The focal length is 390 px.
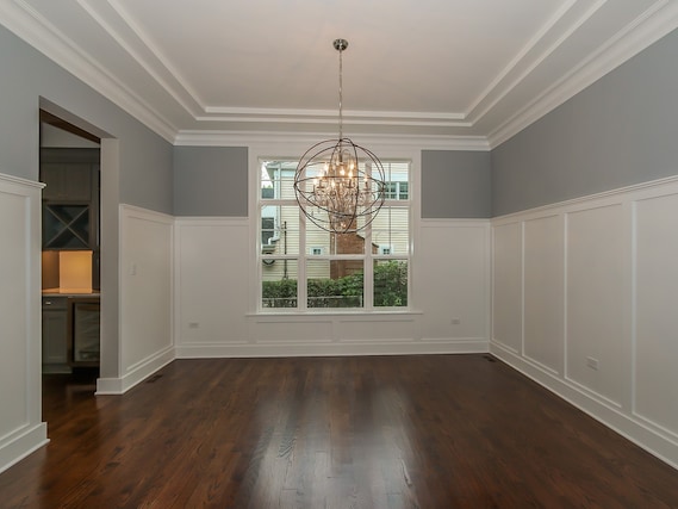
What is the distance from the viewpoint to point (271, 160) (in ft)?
17.7

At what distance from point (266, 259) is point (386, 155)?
2201mm

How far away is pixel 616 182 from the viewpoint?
2976 millimetres

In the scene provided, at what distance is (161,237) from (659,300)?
195 inches

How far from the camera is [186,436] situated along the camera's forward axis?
296 cm

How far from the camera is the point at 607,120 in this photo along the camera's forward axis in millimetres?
3072

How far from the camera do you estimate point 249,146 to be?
5.25 metres

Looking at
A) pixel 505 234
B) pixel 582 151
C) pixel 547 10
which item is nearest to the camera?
pixel 547 10

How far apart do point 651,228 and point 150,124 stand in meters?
4.93

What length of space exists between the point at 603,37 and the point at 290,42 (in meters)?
2.42

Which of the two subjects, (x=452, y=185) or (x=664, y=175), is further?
(x=452, y=185)

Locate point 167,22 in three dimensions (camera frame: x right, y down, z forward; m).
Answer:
(-1.28, -1.74, 2.95)

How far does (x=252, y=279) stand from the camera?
5.23m

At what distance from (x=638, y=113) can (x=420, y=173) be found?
9.21ft

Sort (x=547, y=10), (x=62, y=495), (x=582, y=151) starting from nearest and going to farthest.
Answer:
1. (x=62, y=495)
2. (x=547, y=10)
3. (x=582, y=151)

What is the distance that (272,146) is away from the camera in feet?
17.3

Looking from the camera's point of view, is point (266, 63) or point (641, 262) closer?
point (641, 262)

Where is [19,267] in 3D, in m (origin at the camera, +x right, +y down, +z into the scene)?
(-2.16, 0.09, 2.70)

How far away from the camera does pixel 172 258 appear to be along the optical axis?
16.9 feet

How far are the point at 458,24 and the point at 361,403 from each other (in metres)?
3.26

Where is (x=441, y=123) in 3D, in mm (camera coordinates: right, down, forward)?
(1277, -1629, 4758)

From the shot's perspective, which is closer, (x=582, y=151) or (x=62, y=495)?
(x=62, y=495)

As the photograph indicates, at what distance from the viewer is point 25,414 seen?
2.75 metres
